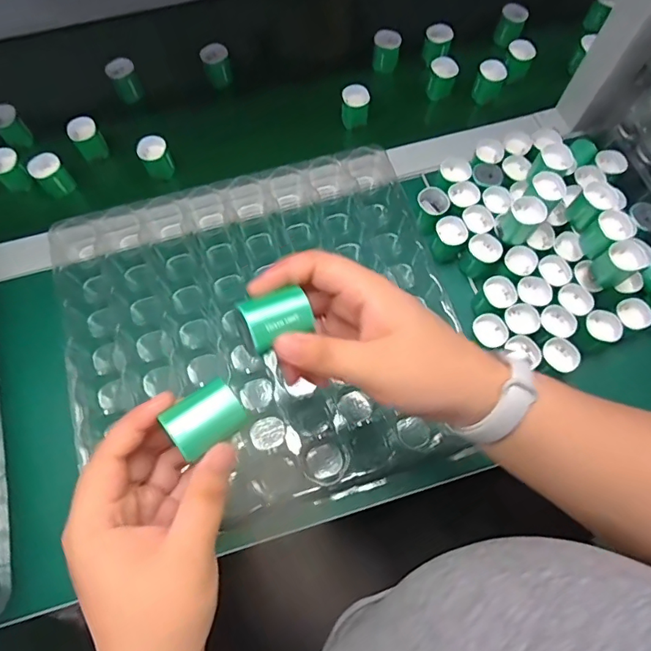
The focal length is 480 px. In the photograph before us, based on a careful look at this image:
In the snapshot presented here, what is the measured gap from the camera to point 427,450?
0.394 meters

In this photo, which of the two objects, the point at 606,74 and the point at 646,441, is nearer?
the point at 646,441

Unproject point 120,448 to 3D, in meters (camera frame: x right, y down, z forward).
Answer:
(-0.100, 0.060, 0.232)

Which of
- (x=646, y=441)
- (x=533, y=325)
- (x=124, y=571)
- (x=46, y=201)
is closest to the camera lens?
(x=124, y=571)

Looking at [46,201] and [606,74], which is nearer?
[606,74]

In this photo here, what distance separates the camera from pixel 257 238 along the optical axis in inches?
19.13

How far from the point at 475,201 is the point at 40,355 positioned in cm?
46.0

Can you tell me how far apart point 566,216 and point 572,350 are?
0.134 meters

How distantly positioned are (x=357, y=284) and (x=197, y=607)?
178mm

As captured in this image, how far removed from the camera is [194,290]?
0.456m

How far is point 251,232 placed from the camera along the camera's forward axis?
1.577ft

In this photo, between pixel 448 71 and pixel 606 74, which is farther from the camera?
pixel 448 71

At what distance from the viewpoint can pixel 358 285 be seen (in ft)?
0.852

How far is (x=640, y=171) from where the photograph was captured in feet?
1.550

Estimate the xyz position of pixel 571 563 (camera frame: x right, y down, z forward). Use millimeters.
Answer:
(116, 112, 226)

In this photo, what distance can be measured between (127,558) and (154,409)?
0.225ft

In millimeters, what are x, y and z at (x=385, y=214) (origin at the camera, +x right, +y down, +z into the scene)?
(61, -113, 485)

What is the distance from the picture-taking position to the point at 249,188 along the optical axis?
1.512 ft

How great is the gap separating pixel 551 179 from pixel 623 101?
0.455ft

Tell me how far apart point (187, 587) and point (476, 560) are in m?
0.143

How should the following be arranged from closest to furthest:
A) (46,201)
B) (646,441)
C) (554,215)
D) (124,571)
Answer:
(124,571)
(646,441)
(554,215)
(46,201)

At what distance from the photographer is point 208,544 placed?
231 millimetres

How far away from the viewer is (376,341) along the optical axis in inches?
9.59
